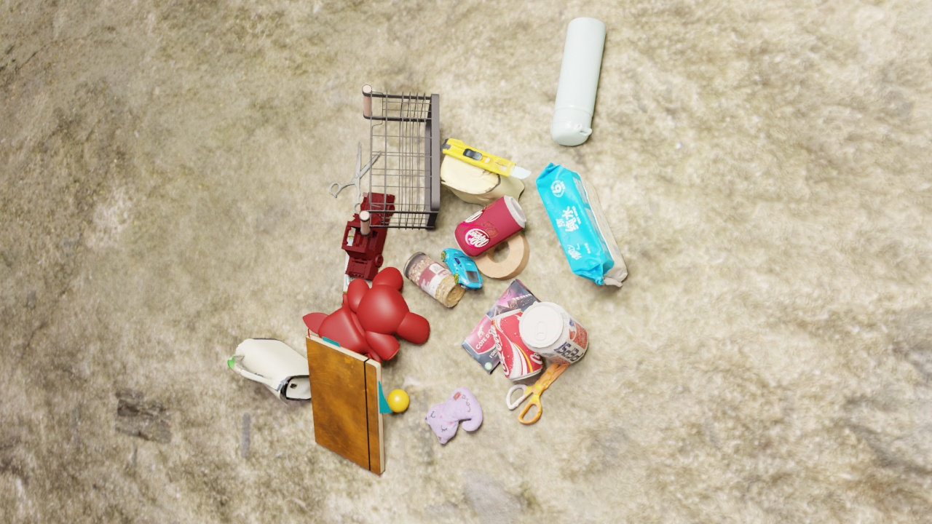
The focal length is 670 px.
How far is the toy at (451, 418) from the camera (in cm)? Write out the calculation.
Edges: (432, 431), (477, 401)
Real size ≈ 9.2 cm
Apparent size = √((477 − 432)² + (431 − 401)²) = 54 px
Distance from the camera = focal length × real size / apparent size = 670 × 9.2 / 54 = 114.1 cm
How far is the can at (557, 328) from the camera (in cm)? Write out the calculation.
Edges: (519, 332), (586, 332)
Real size ≈ 10.3 cm
Apparent size = 586 − 519 = 67 px
Distance from the camera = focal length × real size / apparent size = 670 × 10.3 / 67 = 103.0 cm
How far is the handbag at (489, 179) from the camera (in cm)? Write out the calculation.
Edges: (441, 161), (521, 193)
Real size ≈ 14.8 cm
Apparent size = √((521 − 441)² + (193 − 161)²) = 86 px
Distance from the camera = focal length × real size / apparent size = 670 × 14.8 / 86 = 115.3 cm
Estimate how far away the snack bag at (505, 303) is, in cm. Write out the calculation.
Edges: (529, 290), (475, 360)
Real size ≈ 15.0 cm
Apparent size = √((529 − 475)² + (360 − 290)²) = 88 px
Distance from the camera = focal length × real size / apparent size = 670 × 15.0 / 88 = 114.2 cm
